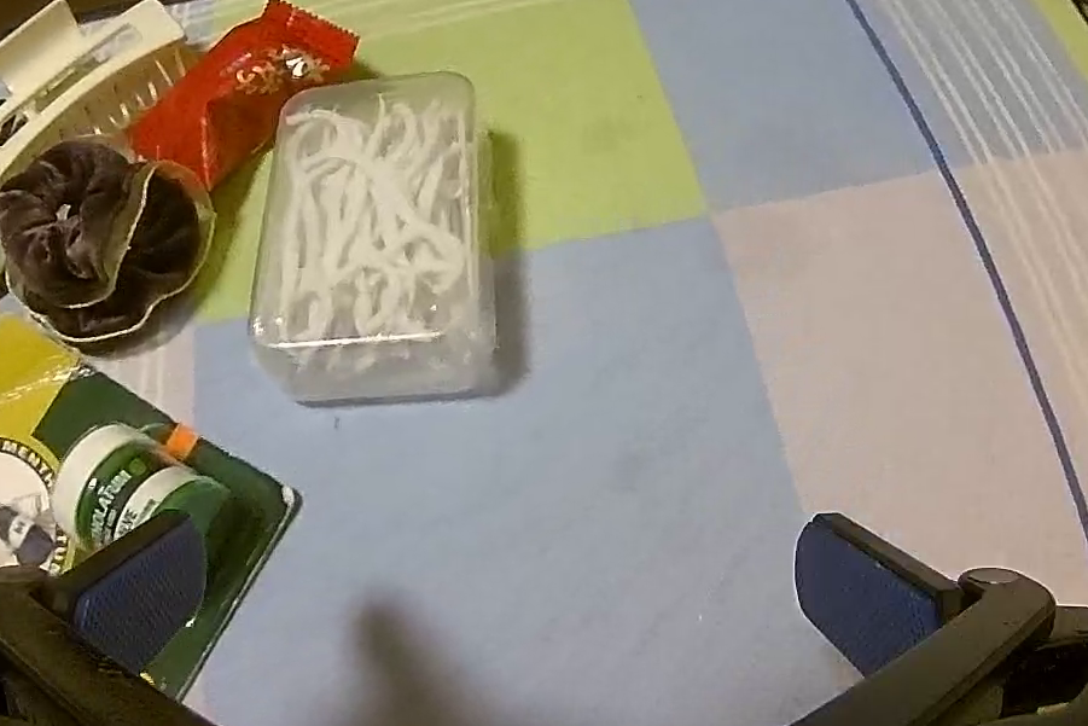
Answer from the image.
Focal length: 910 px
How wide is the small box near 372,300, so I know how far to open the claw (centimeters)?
The small box near 372,300: about 5.9 centimeters.

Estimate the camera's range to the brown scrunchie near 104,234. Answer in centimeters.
I'd estimate 22.8 centimeters.

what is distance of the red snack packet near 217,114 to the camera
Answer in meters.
Approximately 0.260 meters.

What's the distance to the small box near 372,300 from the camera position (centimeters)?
The depth is 21.6 centimeters.

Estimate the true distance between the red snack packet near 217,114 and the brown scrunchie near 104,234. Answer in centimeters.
It comes to 5.5 centimeters.

